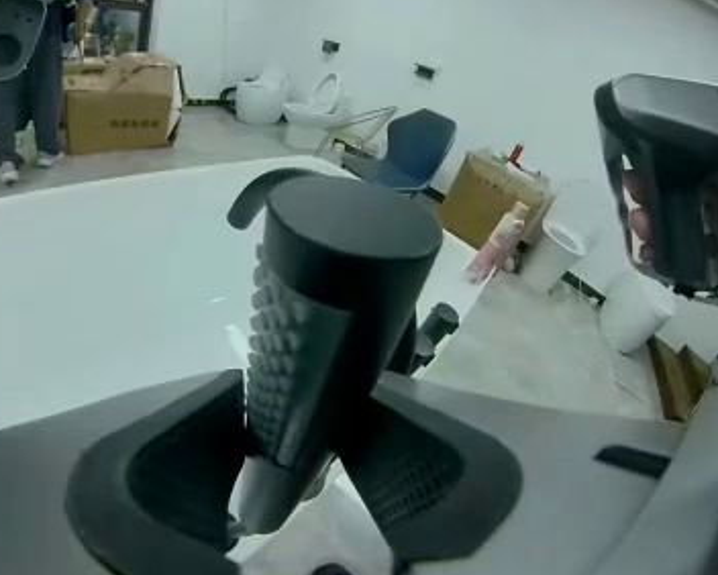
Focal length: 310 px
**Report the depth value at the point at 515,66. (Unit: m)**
roughly 2.056 m

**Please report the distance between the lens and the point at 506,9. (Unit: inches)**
roughly 72.4 in

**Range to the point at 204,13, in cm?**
roughly 212.7 cm

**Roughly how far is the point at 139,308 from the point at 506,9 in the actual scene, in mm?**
roughly 3165 mm

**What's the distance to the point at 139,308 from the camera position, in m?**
roughly 0.714 m

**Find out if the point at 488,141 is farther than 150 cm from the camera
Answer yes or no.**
yes

